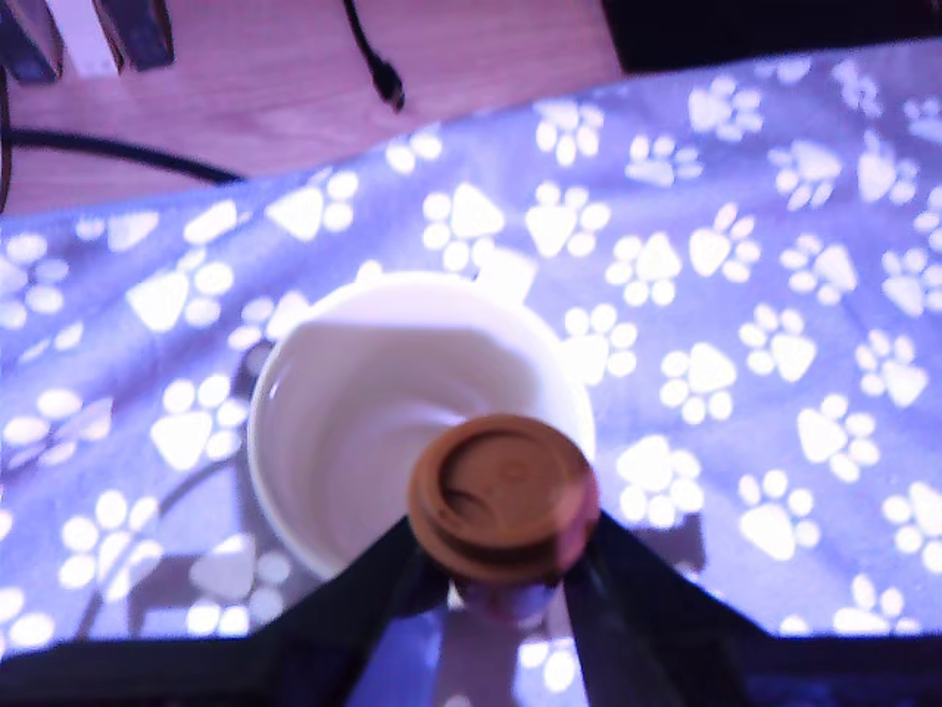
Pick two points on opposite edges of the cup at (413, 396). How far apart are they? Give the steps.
Physical size: about 8.0 cm
Edge pixels: (250, 470), (552, 334)
Apparent size = sqrt((552 - 250)^2 + (470 - 334)^2) = 331 px
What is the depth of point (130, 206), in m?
0.241
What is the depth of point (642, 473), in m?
0.242
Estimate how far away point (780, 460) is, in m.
0.252
